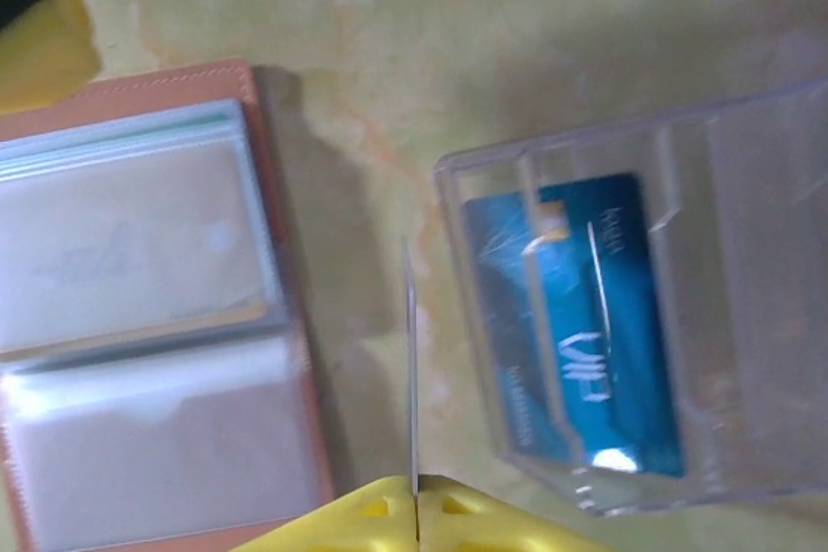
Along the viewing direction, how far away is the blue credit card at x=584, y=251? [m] 0.160 metres.
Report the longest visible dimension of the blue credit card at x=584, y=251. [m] 0.084 metres.
